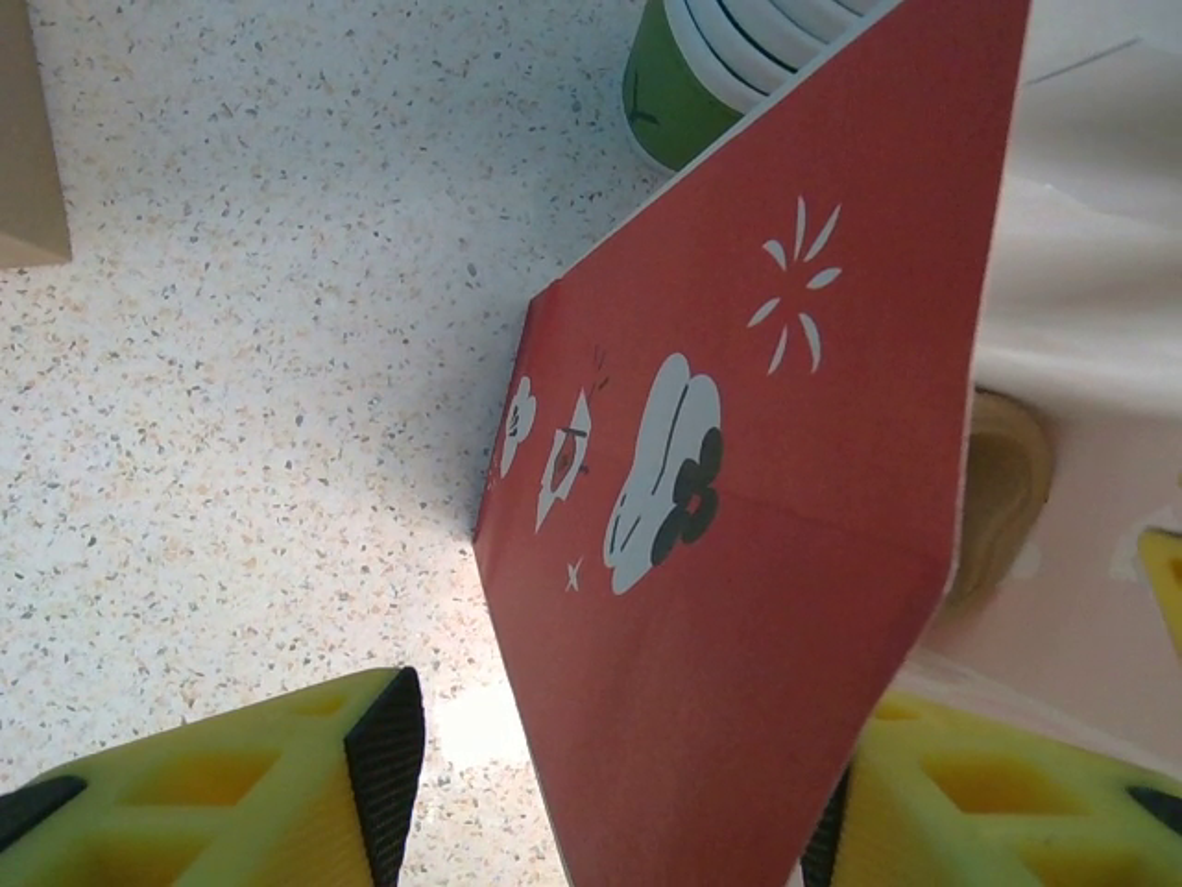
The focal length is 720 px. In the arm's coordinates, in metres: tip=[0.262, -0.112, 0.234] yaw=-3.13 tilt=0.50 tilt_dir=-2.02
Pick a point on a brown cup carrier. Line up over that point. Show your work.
Brown cup carrier: pixel (1011, 461)
Going straight down, the gripper lands at: (489, 525)
Offset right in the image ≈ 0.205 m
Offset up in the image ≈ 0.022 m
Image right, in the arm's axes = (cos(yaw), sin(yaw)) = (cos(-3.13), sin(-3.13)) = (-1.000, -0.012)
Image up, in the arm's axes = (-sin(yaw), cos(yaw)) = (0.012, -1.000)
Move = offset right · image right + offset up · image up = 0.205 · (-1.000, -0.012) + 0.022 · (0.012, -1.000) = (-0.205, -0.024) m
Goal = tip + move = (0.262, -0.112) + (-0.205, -0.024) = (0.057, -0.136) m
Length of the move = √((-0.205)² + (-0.024)²) = 0.206 m
Lined up before the move (within 0.02 m)? 0.206 ≥ 0.02, so no
